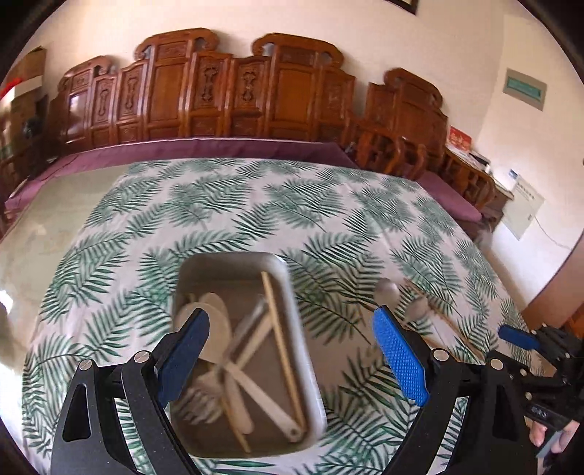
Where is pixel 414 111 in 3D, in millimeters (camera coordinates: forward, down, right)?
(1122, -906, 812)

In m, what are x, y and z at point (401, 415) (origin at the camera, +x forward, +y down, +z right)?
(0.179, 0.189, 0.124)

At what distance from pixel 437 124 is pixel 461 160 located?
0.315 metres

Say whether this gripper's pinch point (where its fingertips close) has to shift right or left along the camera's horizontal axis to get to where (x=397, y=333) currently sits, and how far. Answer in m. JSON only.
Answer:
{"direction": "right", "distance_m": 0.048}

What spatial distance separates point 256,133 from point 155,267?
104.7 centimetres

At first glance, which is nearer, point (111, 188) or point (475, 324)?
point (475, 324)

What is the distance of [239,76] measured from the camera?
0.912m

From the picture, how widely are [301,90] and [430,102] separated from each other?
91.8cm

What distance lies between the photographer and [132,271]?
0.857 feet

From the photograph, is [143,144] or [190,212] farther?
[143,144]

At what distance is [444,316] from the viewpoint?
29.1 cm

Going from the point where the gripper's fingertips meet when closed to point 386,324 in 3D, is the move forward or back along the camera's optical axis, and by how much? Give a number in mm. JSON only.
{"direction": "back", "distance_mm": 31}

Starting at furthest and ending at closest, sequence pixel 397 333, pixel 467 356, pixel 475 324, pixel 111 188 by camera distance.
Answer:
pixel 111 188 > pixel 475 324 > pixel 467 356 > pixel 397 333

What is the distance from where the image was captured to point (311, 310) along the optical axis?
0.274 metres

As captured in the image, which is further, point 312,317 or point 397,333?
point 312,317

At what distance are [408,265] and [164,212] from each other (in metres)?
0.458

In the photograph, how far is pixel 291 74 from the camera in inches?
37.28

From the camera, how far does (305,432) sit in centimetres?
16.1

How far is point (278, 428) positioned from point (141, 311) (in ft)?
0.673

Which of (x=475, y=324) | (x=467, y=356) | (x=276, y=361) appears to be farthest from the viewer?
(x=475, y=324)

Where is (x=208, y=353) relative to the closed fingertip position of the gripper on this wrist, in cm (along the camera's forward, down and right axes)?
(6.1, 6.7, -8.1)

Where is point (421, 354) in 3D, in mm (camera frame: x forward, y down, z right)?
(73, 43, 53)

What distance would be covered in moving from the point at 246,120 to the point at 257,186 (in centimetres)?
80.9

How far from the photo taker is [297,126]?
110.8 cm

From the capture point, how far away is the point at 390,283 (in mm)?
305

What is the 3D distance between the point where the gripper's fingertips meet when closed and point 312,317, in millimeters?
148

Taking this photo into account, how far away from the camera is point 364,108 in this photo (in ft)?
3.735
